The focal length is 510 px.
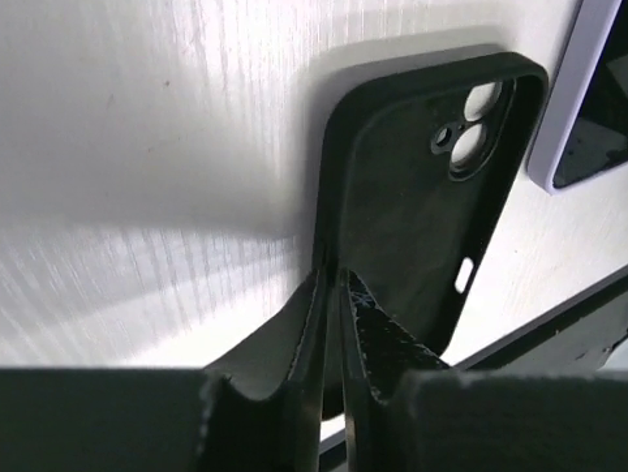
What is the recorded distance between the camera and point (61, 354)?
0.446ft

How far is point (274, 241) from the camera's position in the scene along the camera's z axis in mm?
150

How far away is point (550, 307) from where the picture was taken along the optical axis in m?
0.314

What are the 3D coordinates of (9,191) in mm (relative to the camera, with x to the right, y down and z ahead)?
(-60, -9, 103)

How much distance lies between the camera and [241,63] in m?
0.110

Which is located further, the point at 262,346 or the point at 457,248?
the point at 457,248

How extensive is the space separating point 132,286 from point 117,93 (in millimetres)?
53

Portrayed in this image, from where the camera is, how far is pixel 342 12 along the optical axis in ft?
0.373

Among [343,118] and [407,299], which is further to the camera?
[407,299]

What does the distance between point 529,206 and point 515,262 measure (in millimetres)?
38

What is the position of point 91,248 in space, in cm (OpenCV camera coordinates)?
(-5.1, 0.3, 12.0)

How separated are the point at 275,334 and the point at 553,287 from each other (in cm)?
24.7

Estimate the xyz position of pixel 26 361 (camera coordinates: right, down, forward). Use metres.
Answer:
(-0.072, 0.031, 0.132)

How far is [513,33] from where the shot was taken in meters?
0.145

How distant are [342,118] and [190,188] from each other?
4.1 cm

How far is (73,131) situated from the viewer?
101 mm

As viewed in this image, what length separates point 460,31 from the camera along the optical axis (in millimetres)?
135

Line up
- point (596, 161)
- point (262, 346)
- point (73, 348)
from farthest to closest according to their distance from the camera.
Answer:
1. point (596, 161)
2. point (73, 348)
3. point (262, 346)

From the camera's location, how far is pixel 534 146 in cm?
18.7

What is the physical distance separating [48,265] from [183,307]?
0.040m

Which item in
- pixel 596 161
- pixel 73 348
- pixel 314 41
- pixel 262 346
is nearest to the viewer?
pixel 262 346

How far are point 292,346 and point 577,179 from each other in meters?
0.161

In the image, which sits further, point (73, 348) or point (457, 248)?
point (457, 248)
